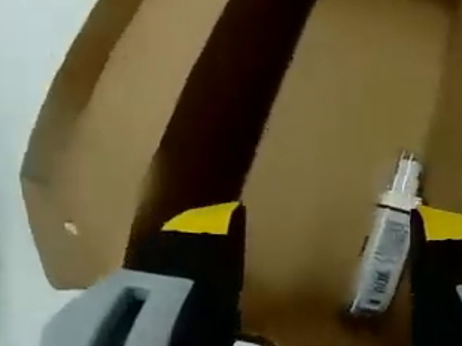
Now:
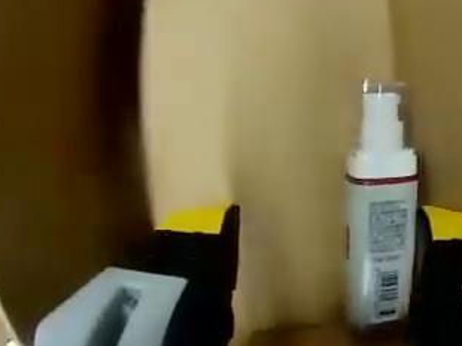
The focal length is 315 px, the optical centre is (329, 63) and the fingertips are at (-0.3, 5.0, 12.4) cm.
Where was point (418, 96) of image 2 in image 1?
[433, 169]
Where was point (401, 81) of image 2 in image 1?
[428, 160]
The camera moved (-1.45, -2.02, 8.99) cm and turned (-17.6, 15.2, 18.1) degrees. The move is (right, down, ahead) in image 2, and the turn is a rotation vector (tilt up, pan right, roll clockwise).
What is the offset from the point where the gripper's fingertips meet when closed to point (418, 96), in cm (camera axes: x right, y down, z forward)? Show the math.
Same point in image 1: (433, 169)
Lens distortion: too large to triangulate
Depth ≈ 13.2 cm
Right of the camera = (x − centre x) × depth ÷ focal length = (418 − 329) × 13.2 ÷ 315 = 3.7 cm
Down from the camera = (y − centre y) × depth ÷ focal length = (96 − 63) × 13.2 ÷ 315 = 1.4 cm
Offset = (right, down, depth) − fingertips = (3.7, 1.4, 13.2) − (-0.3, 5.0, 12.4) = (4.0, -3.6, 0.8) cm
Would the fingertips close on that exact spot? no
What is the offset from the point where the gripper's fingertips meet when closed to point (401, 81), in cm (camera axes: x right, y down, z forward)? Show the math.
Same point in image 1: (428, 160)
Lens distortion: too large to triangulate
Depth ≈ 14.7 cm
Right of the camera = (x − centre x) × depth ÷ focal length = (401 − 329) × 14.7 ÷ 315 = 3.4 cm
Down from the camera = (y − centre y) × depth ÷ focal length = (81 − 63) × 14.7 ÷ 315 = 0.8 cm
Offset = (right, down, depth) − fingertips = (3.4, 0.8, 14.7) − (-0.3, 5.0, 12.4) = (3.7, -4.2, 2.3) cm
Would the fingertips close on that exact spot? no
